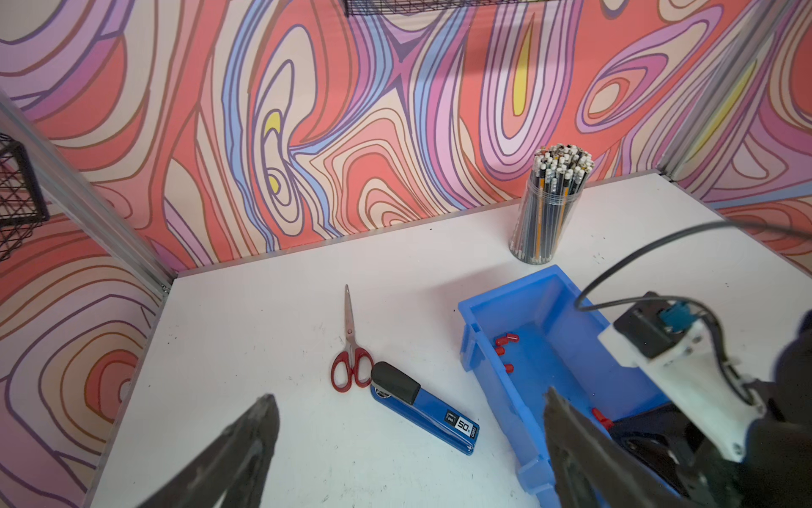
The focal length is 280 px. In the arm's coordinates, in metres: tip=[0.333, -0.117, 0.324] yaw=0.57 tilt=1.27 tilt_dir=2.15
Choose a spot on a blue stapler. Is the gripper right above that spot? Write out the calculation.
Blue stapler: pixel (439, 418)
Going straight down, the gripper lands: below the image
Error right in the image: about 0.033 m
Error up in the image: about 0.079 m
Image right, in the arm's axes = (cos(yaw), sin(yaw)) = (cos(0.57), sin(0.57)) = (0.842, 0.540)
Image up, in the arm's axes = (-sin(yaw), cos(yaw)) = (-0.540, 0.842)
Move = error right * image right + error up * image up = 0.033 * (0.842, 0.540) + 0.079 * (-0.540, 0.842) = (-0.015, 0.084) m
Goal = tip + move = (0.333, -0.117) + (-0.015, 0.084) = (0.318, -0.033) m
Length of the move = sqrt((-0.015)^2 + 0.084^2) = 0.085 m
Lined up (within 0.02 m)? 0.085 >= 0.02, so no
